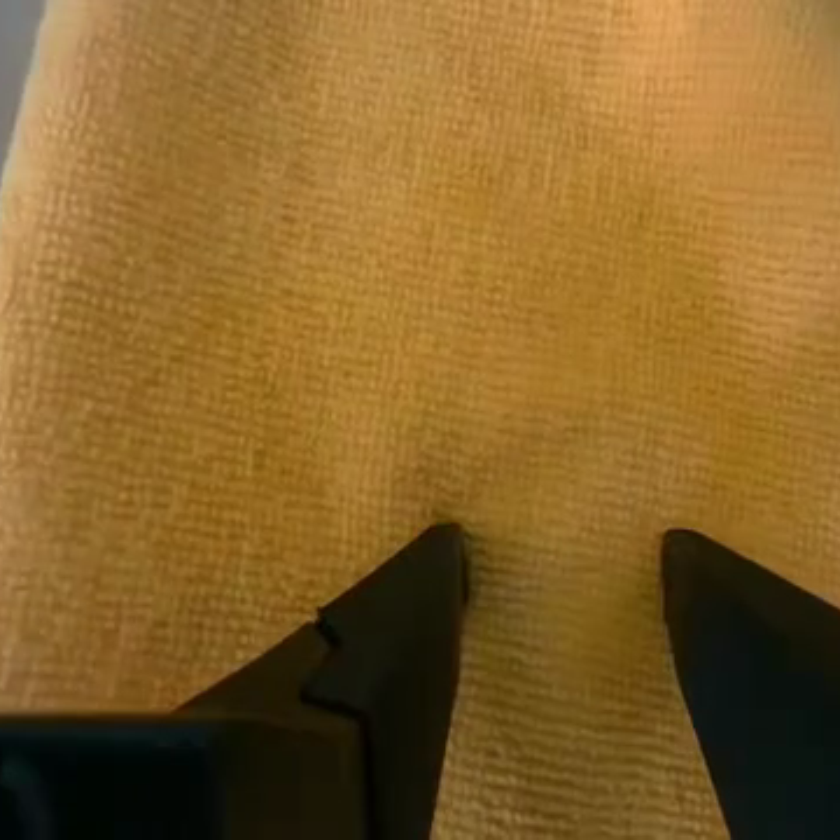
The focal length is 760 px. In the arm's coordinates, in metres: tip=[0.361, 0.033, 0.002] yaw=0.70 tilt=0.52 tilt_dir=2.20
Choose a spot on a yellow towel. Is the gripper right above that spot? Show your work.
Yellow towel: at (568, 271)
Going straight down, the gripper lands at: (564, 558)
Error right in the image: about 0.001 m
Error up in the image: about 0.041 m
Image right, in the arm's axes = (cos(yaw), sin(yaw)) = (cos(0.70), sin(0.70)) = (0.765, 0.644)
Image up, in the arm's axes = (-sin(yaw), cos(yaw)) = (-0.644, 0.765)
Move = error right * image right + error up * image up = 0.001 * (0.765, 0.644) + 0.041 * (-0.644, 0.765) = (-0.026, 0.032) m
Goal = tip + move = (0.361, 0.033) + (-0.026, 0.032) = (0.335, 0.065) m
Distance to move = sqrt((-0.026)^2 + 0.032^2) = 0.041 m
Lined up (within 0.02 m)? 0.041 >= 0.02, so no
